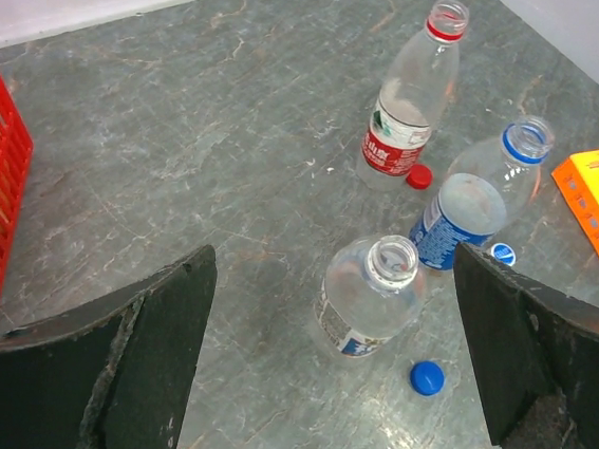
<question>Where along the depth axis is the red cap at pixel [419, 178], counting from the camera?</question>
<answer>approximately 19.9 inches</answer>
<question>Is the red cap at pixel [419, 178] positioned to the left or right of the gripper in this frame?</question>
<answer>right</answer>
<question>left or right for the blue-labelled bottle at pixel [492, 181]</question>
<answer>right</answer>
<question>From the fingertips, how far forward (along the gripper axis) is the blue-labelled bottle at pixel [492, 181]?</question>
<answer>approximately 4.5 inches</answer>
